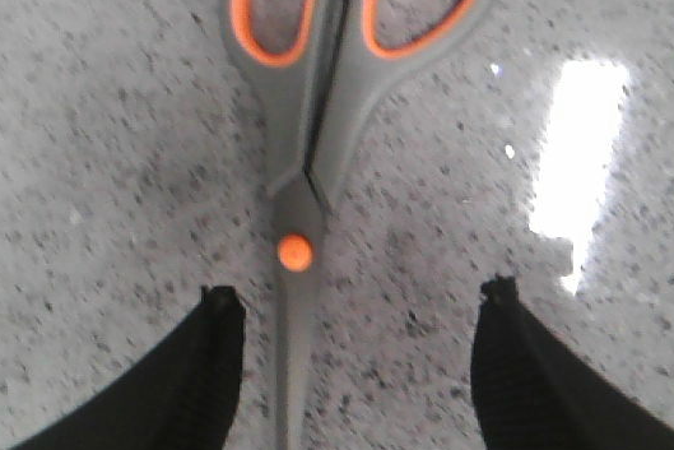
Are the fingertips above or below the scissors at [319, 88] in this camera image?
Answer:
below
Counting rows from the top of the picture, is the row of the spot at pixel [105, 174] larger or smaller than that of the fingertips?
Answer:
smaller
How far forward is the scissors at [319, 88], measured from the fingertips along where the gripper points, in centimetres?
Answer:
8.7cm
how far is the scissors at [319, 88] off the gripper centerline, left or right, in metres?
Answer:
left 0.011m
